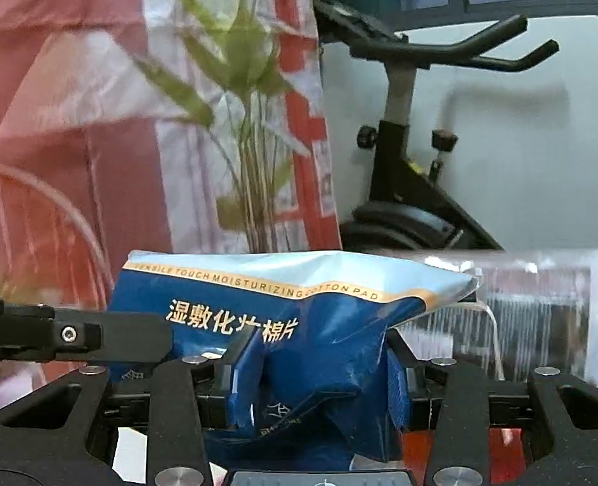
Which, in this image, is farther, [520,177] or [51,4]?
[520,177]

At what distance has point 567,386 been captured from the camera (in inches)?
3.11

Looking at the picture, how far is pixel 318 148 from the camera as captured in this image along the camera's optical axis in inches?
35.43

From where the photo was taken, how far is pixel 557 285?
1.260 ft

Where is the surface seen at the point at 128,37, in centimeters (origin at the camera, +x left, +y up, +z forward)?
(22.7, 26.8, 55.3)

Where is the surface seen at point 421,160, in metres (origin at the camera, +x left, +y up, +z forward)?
(-0.312, 0.210, 1.174)

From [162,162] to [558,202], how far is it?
0.919 meters

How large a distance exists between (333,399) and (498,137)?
1128 millimetres

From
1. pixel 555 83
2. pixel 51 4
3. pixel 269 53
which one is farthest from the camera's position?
pixel 555 83

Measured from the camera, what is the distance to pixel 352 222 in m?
1.087

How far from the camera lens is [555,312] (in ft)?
1.245

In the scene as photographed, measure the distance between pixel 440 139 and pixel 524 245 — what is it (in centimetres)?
42.1

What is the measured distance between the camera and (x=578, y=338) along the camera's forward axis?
36.4 centimetres

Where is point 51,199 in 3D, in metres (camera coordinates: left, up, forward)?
(0.292, 0.049, 0.501)

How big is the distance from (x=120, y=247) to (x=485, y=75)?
954mm

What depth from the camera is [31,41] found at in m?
0.448

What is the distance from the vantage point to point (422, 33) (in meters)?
1.164

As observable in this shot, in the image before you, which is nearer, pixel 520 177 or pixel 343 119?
pixel 520 177

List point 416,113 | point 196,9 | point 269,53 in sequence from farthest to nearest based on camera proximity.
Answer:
point 416,113, point 269,53, point 196,9

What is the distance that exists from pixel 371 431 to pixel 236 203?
64.4cm

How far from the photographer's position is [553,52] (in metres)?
0.874

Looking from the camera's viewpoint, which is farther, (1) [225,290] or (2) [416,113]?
(2) [416,113]

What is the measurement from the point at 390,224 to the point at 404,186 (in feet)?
0.292
